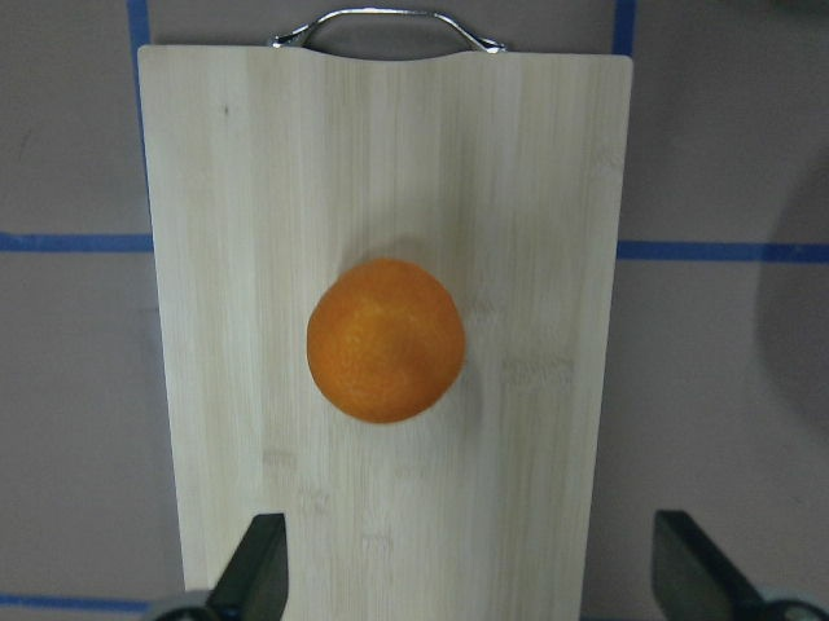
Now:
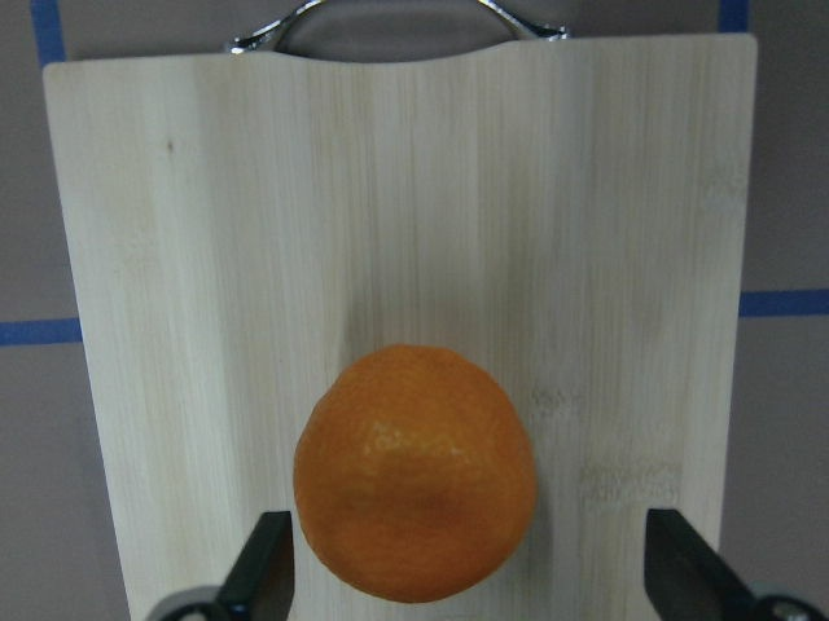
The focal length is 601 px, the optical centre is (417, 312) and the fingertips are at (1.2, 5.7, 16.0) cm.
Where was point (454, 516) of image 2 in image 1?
[408, 359]
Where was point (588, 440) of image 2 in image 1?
[509, 340]
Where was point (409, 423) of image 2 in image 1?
[384, 299]
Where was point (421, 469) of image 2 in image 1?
[389, 328]
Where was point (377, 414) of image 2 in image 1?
[363, 293]
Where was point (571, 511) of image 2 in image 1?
[496, 392]
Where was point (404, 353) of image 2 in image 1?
[383, 262]
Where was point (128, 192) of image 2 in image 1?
[194, 142]
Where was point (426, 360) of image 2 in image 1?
[397, 266]
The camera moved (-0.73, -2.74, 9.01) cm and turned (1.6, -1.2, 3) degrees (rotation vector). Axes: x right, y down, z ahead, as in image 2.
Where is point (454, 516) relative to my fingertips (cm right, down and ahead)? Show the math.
Same point in image 1: (408, 359)
Lens distortion: small
Corrected for the turn = (408, 359) rotated by (-1.6, 1.2, -3) degrees = (423, 376)
Parallax in y = 376 - 516 = -140 px
Pixels from centre = 376 - 312 = 64 px
Depth = (focal length · move down - pixels from centre · move ahead) / parallax = (601 · (-2.74) - 64 · 9.01) / (-140) = (-1646.74 - 576.64) / (-140) = -2223.38 / (-140) = 15.9 cm
Right of the camera = (x - centre x) · depth / focal length = (454 - 417) · 15.9 / 601 = 1.0 cm
Down from the camera = (y - centre y) · depth / focal length = (516 - 312) · 15.9 / 601 = 5.4 cm
From the fingertips = (right, down, depth) - fingertips = (1.0, 5.4, 15.9) - (1.2, 5.7, 16.0) = (-0.2, -0.3, -0.1) cm
Between the fingers? yes
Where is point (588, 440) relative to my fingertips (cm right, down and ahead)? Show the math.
Same point in image 1: (509, 340)
Lens distortion: small
Corrected for the turn = (509, 340) rotated by (-1.6, 1.2, -3) degrees = (524, 352)
Parallax in y = 352 - 440 = -88 px
Pixels from centre = 352 - 312 = 40 px
Depth = (focal length · move down - pixels from centre · move ahead) / parallax = (601 · (-2.74) - 40 · 9.01) / (-88) = (-1646.74 - 360.4) / (-88) = -2007.14 / (-88) = 22.8 cm
Right of the camera = (x - centre x) · depth / focal length = (588 - 417) · 22.8 / 601 = 6.5 cm
Down from the camera = (y - centre y) · depth / focal length = (440 - 312) · 22.8 / 601 = 4.9 cm
From the fingertips = (right, down, depth) - fingertips = (6.5, 4.9, 22.8) - (1.2, 5.7, 16.0) = (5.3, -0.8, 6.8) cm
Between the fingers? no
